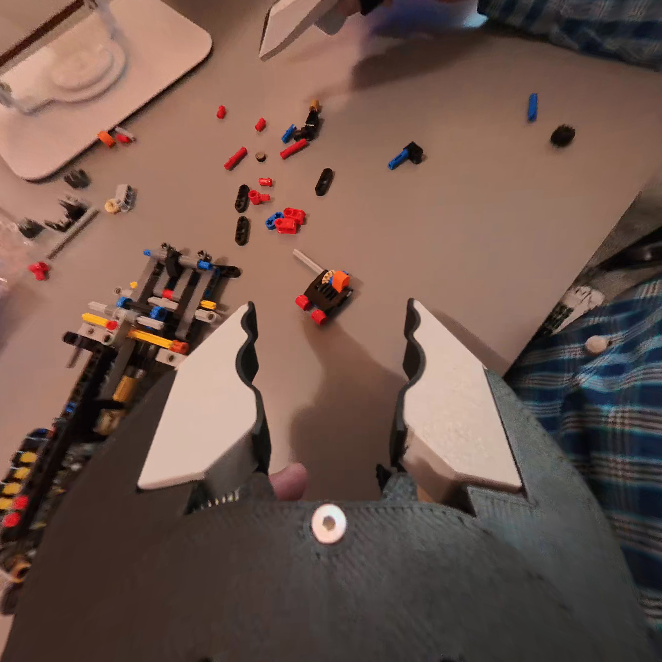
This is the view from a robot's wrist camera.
Q1. quick check: the point at x=611, y=413 or the point at x=153, y=466 closer to cam?
A1. The point at x=153, y=466.

Q2. Say whether the point at x=492, y=40 is located less than 20 centimeters from the camera that shot this. Reply YES or NO.
A2. NO.

Q3. For this image, determine the depth of the point at x=56, y=369.
A3. 19.7 centimeters.

Q4. How far does the camera sit from the point at x=174, y=35?
A4. 28.3 centimeters.

